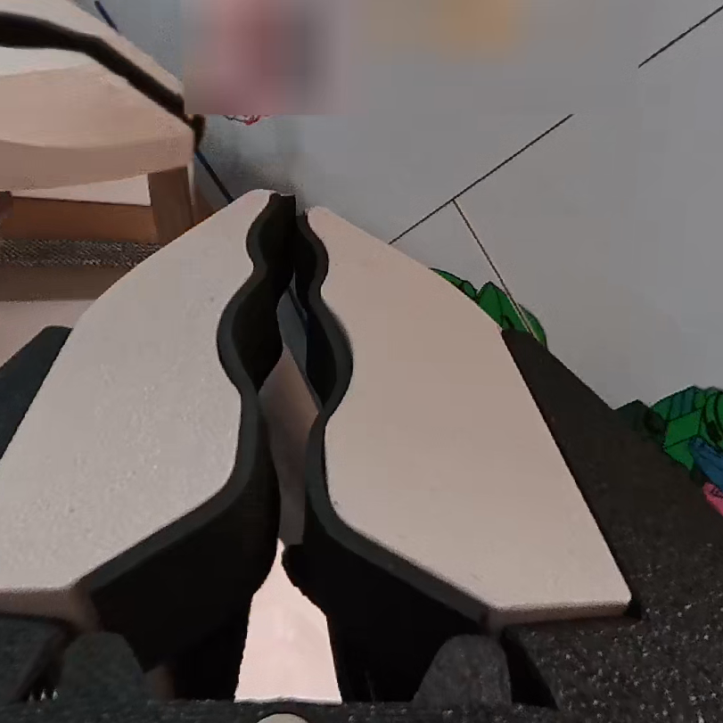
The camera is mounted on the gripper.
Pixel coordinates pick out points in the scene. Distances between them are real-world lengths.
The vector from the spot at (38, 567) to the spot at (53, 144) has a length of 6 centimetres.
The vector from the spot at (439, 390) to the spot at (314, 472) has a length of 2 centimetres.
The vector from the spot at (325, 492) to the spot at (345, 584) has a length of 1 centimetre.
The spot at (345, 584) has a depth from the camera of 8 centimetres.
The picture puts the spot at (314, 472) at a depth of 8 centimetres.
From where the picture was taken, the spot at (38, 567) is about 7 centimetres away.
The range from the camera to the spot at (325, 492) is 8 centimetres.
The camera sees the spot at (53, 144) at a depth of 10 centimetres.
